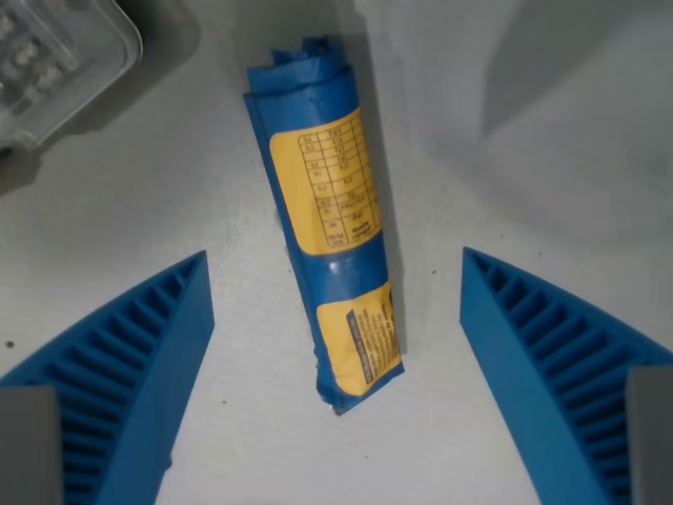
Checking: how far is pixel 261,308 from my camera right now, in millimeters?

285 millimeters

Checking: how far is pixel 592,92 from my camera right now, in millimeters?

245 millimeters

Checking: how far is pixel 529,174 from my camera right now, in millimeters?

260 millimeters

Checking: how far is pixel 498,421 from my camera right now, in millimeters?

318 millimeters

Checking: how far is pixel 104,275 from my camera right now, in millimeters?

275 millimeters

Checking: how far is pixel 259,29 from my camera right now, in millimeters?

232 millimeters

